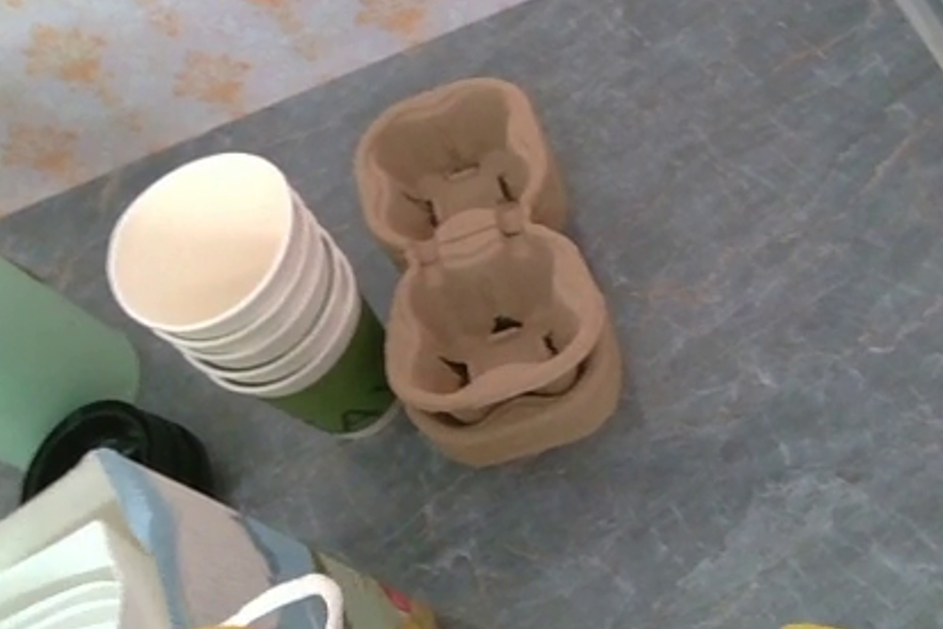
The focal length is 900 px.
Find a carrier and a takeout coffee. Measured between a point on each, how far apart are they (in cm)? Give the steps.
Carrier: pixel (481, 314), depth ≈ 45.9 cm
Takeout coffee: pixel (252, 280), depth ≈ 38.9 cm
Gap in the image plane ≈ 9.8 cm
Depth gap = 45.9 − 38.9 = 7.0 cm
Straight-line distance = √(gap in the image plane² + depth gap²) = √(9.8² + 7.0²) = 12.0 cm
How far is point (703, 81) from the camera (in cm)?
56.7
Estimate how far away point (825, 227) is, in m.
0.500
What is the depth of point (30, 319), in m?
0.499
